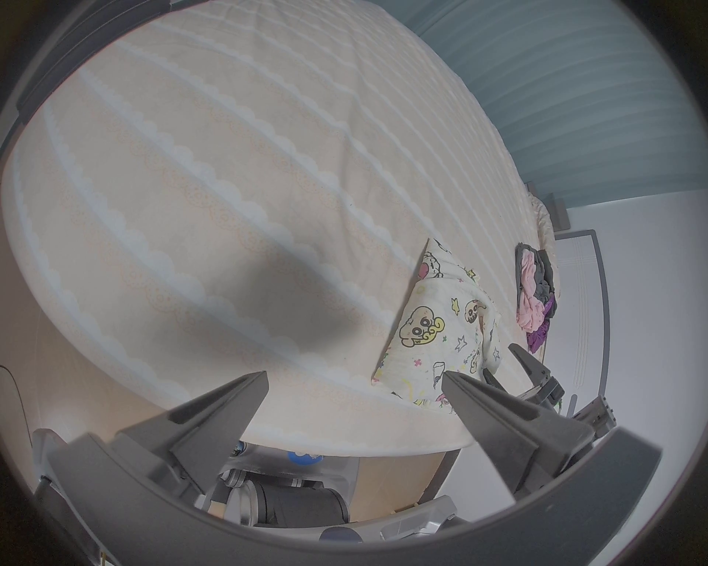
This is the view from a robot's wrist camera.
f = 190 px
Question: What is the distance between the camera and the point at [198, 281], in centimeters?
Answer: Its depth is about 11.7 cm.

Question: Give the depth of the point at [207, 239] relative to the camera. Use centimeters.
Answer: Somewhere near 12.2 cm.

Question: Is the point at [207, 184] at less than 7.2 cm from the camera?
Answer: no

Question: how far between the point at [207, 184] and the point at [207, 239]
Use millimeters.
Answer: I get 48 mm.

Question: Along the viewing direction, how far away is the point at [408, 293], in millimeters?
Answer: Estimated at 227 mm.

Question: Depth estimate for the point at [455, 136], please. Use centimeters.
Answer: 36.9 cm, roughly.

